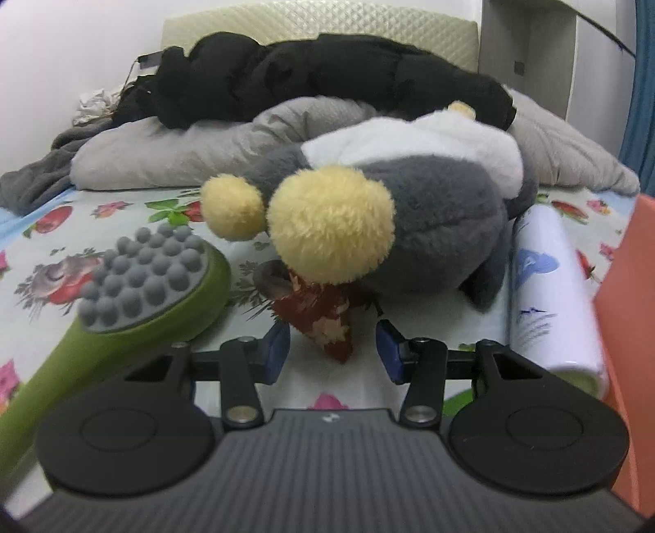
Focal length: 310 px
Prompt: Roughly how far is the plush toy at (409,213) from the point at (468,280) in the actual scene, in inches?
Response: 4.3

Prompt: Estimate the real-world distance between the point at (290,29) and the point at (97,197). In inches, please.
Response: 58.2

Prompt: What's the distance between the point at (123,93) and the point at (214,365), in inches?
Response: 70.9

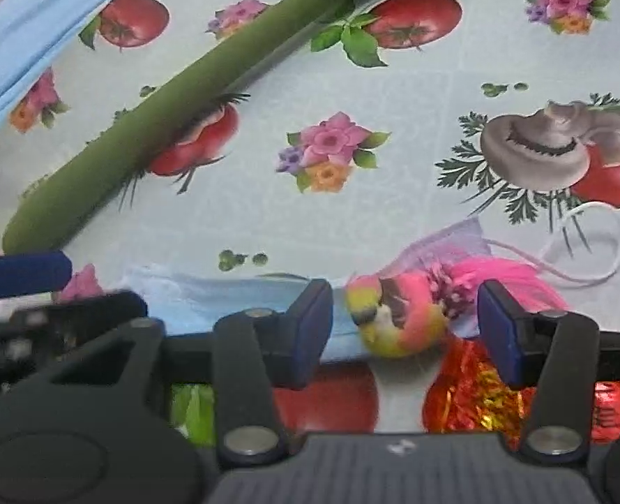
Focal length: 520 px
Prompt: Roughly how far is the point at (471,15) from the fruit-print cloth at (397,64) in the actual scene, in inches?
Response: 2.6

Prompt: Estimate the real-world distance between the point at (371,116) and the point at (378,173). In inches, please.
Response: 1.7

Prompt: What's the distance between the point at (157,495) and the point at (204,81), in inches?
Response: 11.9

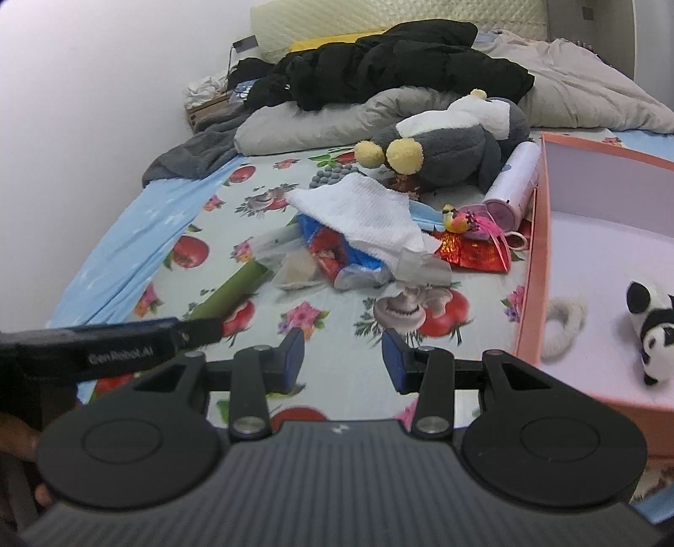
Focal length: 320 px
Prompt: Roughly how far is the white towel at (362,214) from the small toy bird at (455,221) in the actual scene, in inches?
Response: 4.5

Prompt: Estimate the real-world distance between the grey penguin plush at (455,155) and the red foil packet at (471,252). In inches, please.
Response: 5.2

Prompt: What's the distance between the pale cylinder at (511,185) and the point at (527,127), in inches?
Response: 7.3

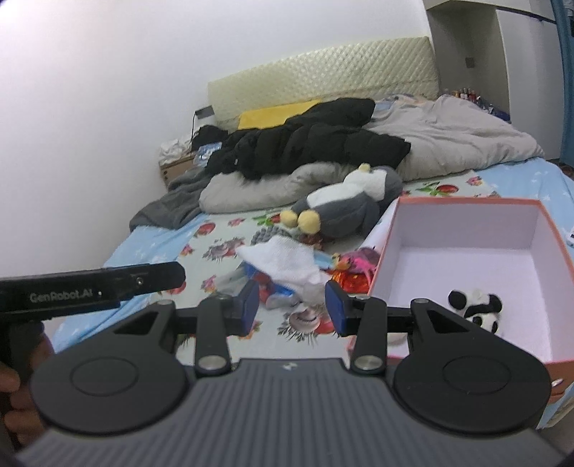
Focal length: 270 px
Prompt: Roughly how far is the small panda toy at (479,305) from the box at (466,251) in the actual scene, in inches?
Response: 7.7

Prompt: Estimate the real-world distance between the point at (218,333) and the point at (81,94). In inches, please.
Response: 77.0

Prompt: What's the distance between the point at (130,37) and the point at (137,132), in inches?
Response: 33.7

